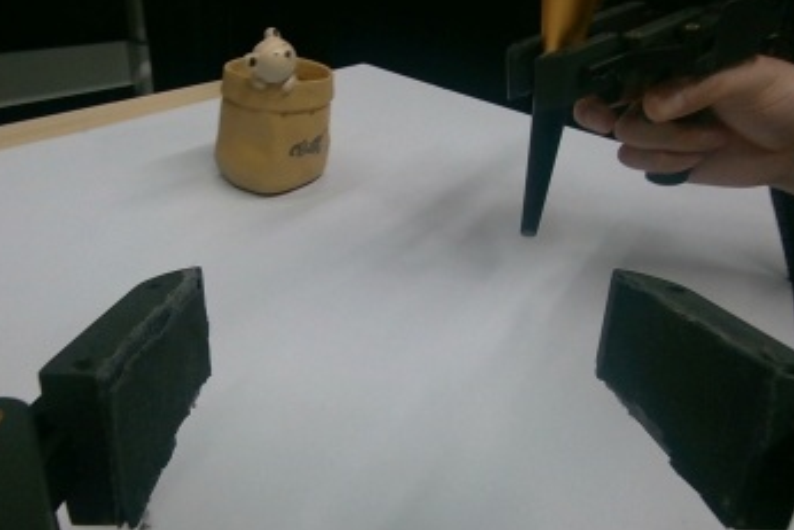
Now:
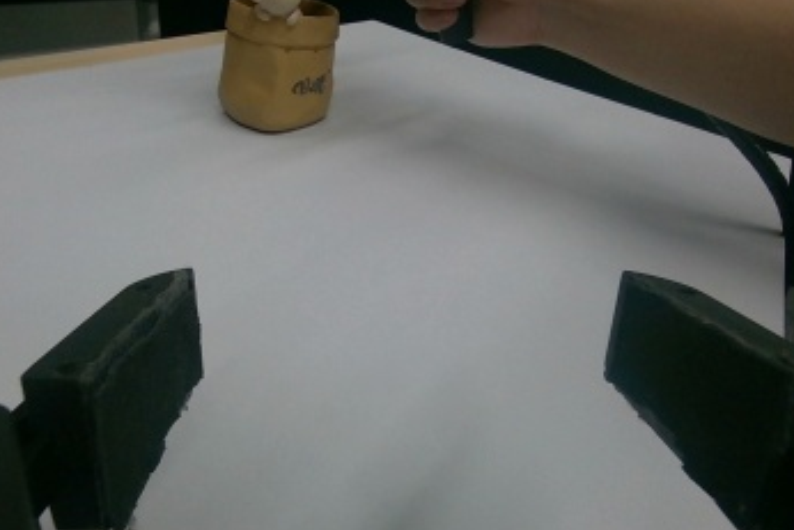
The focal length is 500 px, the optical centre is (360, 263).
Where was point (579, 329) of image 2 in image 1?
[596, 398]
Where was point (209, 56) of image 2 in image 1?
[205, 112]
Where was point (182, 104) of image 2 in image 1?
[178, 168]
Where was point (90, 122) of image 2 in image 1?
[86, 194]
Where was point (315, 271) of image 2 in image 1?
[322, 350]
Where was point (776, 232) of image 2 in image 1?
[784, 276]
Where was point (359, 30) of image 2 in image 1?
[351, 74]
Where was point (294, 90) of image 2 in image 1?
[292, 153]
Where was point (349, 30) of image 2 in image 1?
[343, 74]
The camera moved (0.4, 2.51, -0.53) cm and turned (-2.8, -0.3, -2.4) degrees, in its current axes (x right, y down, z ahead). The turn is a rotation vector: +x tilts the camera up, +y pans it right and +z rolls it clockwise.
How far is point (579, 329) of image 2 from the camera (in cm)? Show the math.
Same point in image 1: (596, 398)
Lens distortion: small
With the camera's turn undone = (596, 398) rotated by (2.8, 0.3, 2.4) degrees = (591, 382)
Parallax in y = 382 - 329 = 53 px
Pixels from centre = 382 - 263 = 119 px
Depth = (focal length * move down - pixels from centre * move ahead) / parallax = (500 * 2.51 - 119 * (-0.53)) / 53 = (1255 - (-63.07)) / 53 = 1318.07 / 53 = 24.9 cm
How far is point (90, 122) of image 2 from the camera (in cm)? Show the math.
Same point in image 1: (86, 194)
Lens distortion: small
With the camera's turn undone = (86, 194) rotated by (2.8, 0.3, 2.4) degrees = (91, 158)
Parallax in y = 158 - 122 = 36 px
Pixels from centre = 158 - 263 = -105 px
Depth = (focal length * move down - pixels from centre * move ahead) / parallax = (500 * 2.51 - (-105) * (-0.53)) / 36 = (1255 - 55.65) / 36 = 1199.35 / 36 = 33.3 cm
